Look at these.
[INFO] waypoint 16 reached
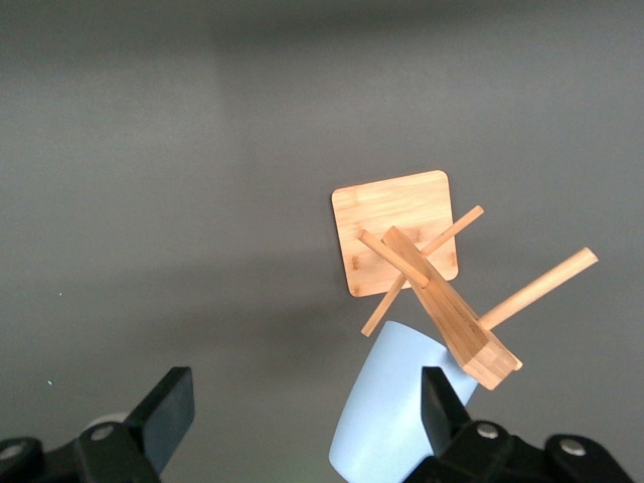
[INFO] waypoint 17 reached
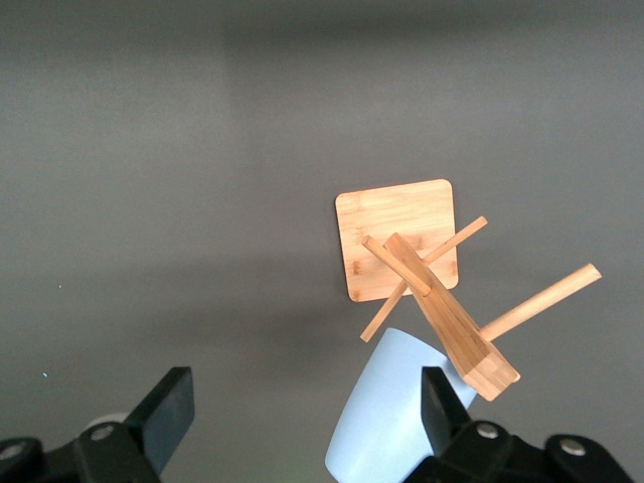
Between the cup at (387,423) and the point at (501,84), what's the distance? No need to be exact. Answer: The distance is about 0.46 m.
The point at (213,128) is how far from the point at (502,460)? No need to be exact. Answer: approx 0.52 m
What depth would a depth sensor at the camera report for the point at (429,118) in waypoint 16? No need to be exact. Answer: About 0.52 m from the camera.
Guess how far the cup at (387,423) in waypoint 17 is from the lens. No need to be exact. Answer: Depth: 0.25 m.
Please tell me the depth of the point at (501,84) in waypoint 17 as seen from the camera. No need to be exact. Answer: Roughly 0.52 m from the viewpoint.
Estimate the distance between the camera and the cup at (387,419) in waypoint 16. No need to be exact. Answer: About 0.25 m from the camera.
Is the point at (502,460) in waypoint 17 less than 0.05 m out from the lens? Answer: no
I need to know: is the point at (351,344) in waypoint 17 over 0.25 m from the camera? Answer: yes
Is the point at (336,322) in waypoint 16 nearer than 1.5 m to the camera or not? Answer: yes
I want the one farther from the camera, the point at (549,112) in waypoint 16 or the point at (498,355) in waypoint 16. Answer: The point at (549,112) in waypoint 16 lies farther out.
